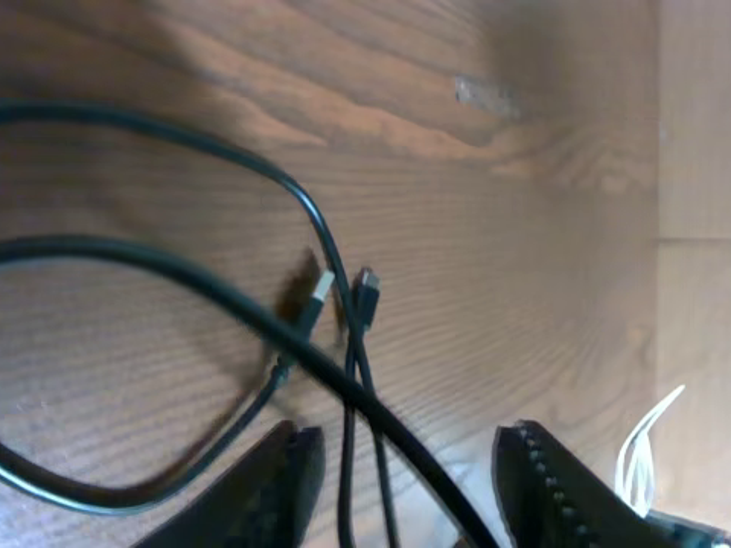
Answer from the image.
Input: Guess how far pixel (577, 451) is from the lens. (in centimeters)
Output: About 44.8 cm from the camera.
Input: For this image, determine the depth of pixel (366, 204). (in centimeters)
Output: The depth is 22.2 cm.
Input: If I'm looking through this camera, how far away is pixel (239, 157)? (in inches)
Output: 6.8 in or so.
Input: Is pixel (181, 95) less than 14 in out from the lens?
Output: Yes
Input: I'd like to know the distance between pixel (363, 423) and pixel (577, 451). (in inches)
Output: Best guess: 12.4 in.
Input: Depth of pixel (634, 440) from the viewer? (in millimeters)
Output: Its depth is about 599 mm.
